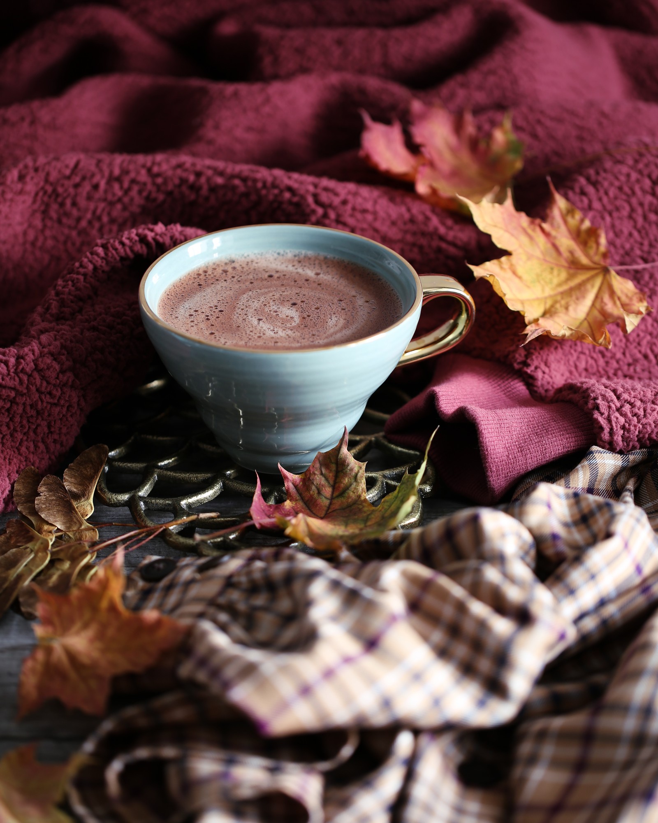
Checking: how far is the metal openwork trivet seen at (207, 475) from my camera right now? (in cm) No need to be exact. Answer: 45
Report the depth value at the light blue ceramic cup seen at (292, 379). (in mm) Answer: 409
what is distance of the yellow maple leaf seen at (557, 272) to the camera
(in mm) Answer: 487
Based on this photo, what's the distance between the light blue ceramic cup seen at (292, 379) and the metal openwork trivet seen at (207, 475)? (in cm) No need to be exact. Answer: 6
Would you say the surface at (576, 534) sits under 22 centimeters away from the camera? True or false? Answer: False
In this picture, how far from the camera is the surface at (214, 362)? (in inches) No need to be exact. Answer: 16
